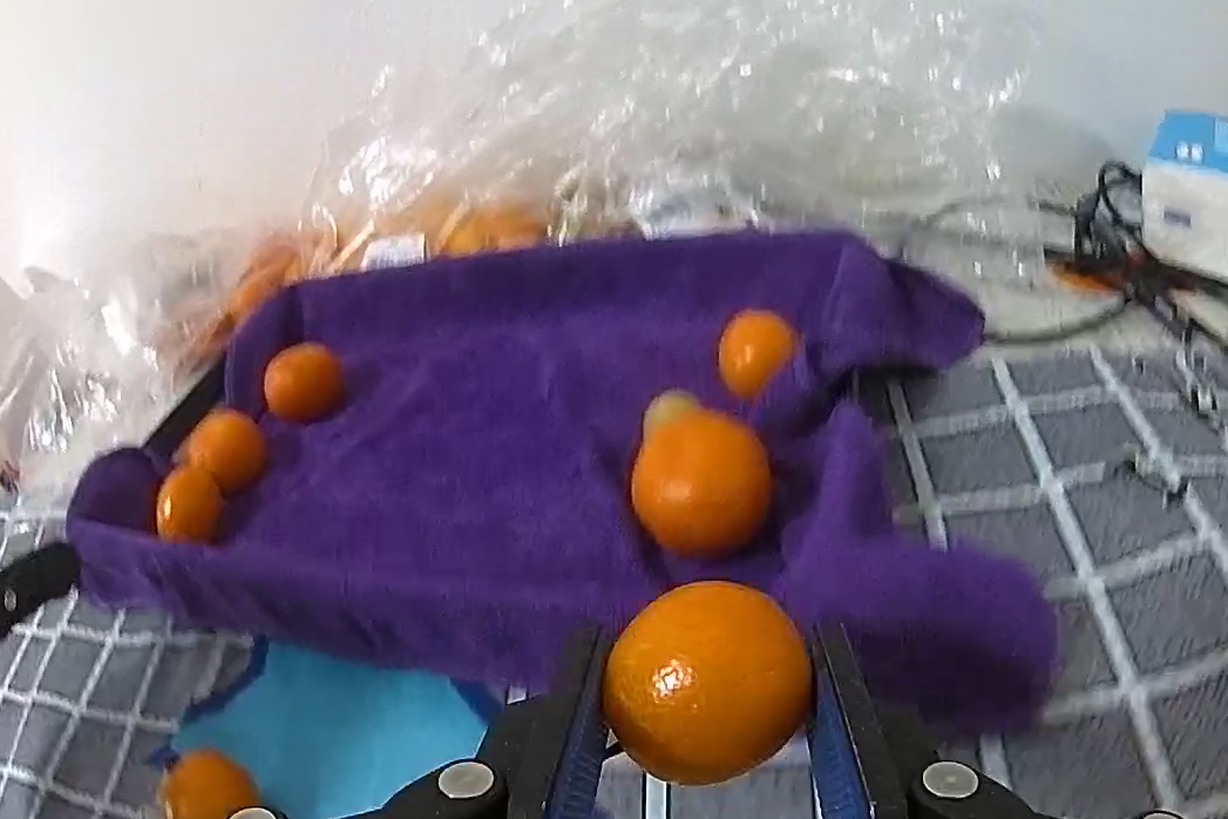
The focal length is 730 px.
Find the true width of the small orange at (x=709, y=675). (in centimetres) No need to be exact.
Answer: Roughly 3 cm
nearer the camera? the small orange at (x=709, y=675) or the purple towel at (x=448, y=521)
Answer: The small orange
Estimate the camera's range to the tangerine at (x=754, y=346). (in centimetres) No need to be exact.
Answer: Roughly 26 cm
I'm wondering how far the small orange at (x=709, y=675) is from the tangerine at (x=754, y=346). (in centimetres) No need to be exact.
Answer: Roughly 18 cm
